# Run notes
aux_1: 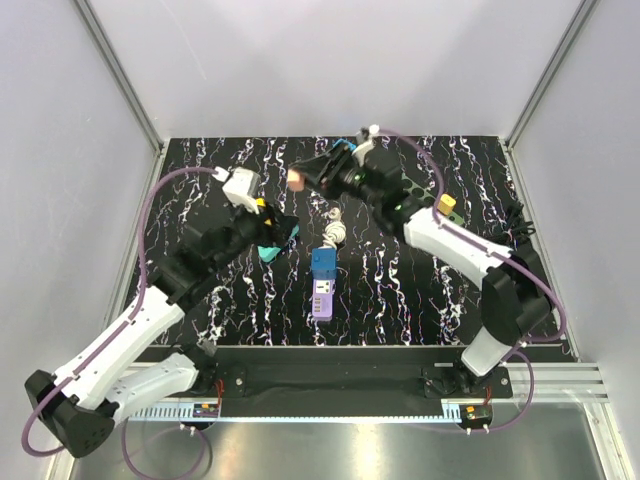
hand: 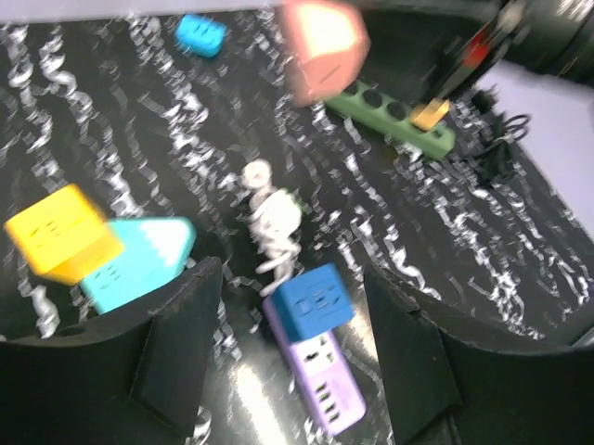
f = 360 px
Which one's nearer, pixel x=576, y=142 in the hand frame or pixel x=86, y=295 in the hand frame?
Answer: Pixel x=86, y=295 in the hand frame.
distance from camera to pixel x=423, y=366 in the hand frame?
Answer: 84 mm.
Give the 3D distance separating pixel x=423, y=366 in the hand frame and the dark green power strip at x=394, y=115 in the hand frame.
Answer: 560 mm.
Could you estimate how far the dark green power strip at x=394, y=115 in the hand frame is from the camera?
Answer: 586 mm.
